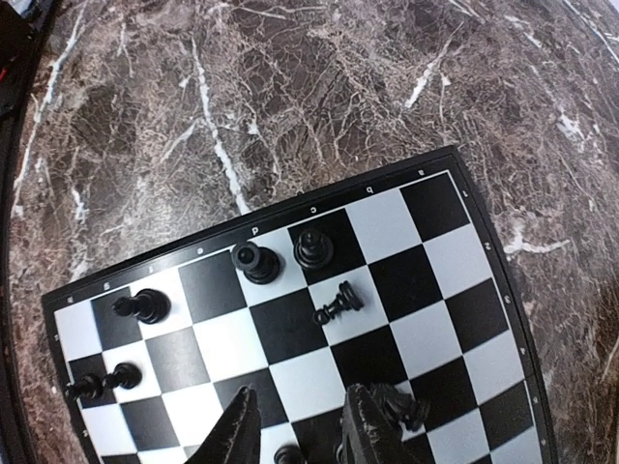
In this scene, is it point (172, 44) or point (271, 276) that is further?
point (172, 44)

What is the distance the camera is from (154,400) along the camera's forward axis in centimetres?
15.4

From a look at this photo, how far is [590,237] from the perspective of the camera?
0.567ft

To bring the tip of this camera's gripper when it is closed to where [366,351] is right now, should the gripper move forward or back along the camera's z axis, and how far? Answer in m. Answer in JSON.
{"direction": "forward", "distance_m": 0.060}

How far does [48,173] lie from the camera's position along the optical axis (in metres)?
0.21

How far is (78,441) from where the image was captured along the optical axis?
16.3 cm

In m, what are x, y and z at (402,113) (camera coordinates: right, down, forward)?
(0.066, -0.077, 0.200)

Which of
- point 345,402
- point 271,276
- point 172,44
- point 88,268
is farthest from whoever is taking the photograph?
point 172,44

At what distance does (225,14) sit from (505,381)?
32.7cm

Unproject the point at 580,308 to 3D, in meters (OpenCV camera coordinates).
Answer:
(0.188, 0.051, 0.163)

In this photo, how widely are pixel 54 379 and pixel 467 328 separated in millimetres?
267

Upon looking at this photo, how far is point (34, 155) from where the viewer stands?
0.21 metres

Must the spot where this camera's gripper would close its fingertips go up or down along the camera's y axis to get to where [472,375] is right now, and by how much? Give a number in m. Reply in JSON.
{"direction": "down", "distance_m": 0.023}

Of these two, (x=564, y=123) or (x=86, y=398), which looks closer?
(x=86, y=398)

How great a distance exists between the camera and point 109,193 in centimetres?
20.0

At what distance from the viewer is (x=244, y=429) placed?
7.4cm

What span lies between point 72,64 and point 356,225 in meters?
0.30

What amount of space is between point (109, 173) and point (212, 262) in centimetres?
11.0

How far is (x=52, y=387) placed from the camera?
0.566 ft

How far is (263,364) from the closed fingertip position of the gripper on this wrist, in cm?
6.6

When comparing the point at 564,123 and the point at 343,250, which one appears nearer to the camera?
the point at 343,250

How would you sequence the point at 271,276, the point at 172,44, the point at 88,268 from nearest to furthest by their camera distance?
the point at 271,276, the point at 88,268, the point at 172,44

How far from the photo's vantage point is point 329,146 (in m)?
0.20

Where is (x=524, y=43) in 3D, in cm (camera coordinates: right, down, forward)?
(19.5, -16.6, 21.1)

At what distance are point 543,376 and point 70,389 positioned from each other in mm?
266

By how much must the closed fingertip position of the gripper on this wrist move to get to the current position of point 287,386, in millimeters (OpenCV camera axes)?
(-7, 24, 59)

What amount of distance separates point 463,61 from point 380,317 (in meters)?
0.20
